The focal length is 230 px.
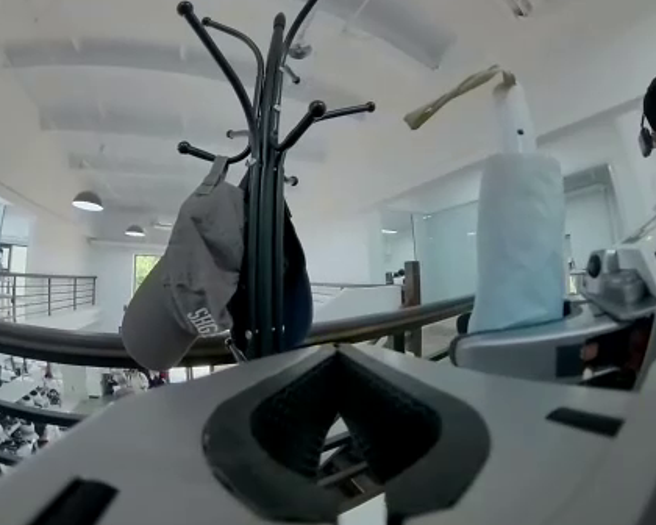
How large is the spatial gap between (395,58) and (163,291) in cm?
321.3

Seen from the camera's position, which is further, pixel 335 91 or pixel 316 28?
pixel 335 91

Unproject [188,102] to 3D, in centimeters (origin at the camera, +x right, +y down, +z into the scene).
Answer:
(-217.8, -236.5, 279.1)

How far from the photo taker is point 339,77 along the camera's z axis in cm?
259.5

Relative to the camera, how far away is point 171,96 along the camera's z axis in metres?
2.609

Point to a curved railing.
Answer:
(63, 347)

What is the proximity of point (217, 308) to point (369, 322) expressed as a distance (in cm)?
65.2

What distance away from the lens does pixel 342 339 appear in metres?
0.778

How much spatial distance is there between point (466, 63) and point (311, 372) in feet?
10.143

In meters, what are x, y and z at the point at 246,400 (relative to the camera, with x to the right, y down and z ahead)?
(-0.026, 0.044, 0.069)

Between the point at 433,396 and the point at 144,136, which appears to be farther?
the point at 144,136

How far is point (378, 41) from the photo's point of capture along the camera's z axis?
187.6 cm

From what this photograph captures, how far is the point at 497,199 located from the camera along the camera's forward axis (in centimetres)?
13.2

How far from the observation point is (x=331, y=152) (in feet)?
13.971

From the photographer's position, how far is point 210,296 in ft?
0.899

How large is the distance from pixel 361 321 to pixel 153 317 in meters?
0.689

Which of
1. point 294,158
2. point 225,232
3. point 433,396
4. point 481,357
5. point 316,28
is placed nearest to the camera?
point 433,396

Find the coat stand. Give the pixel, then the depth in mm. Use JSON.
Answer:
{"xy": [266, 185], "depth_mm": 303}

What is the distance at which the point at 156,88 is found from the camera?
2.405m

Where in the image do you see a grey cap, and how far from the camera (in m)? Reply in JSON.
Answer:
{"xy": [186, 277], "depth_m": 0.264}

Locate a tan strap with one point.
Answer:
(474,82)
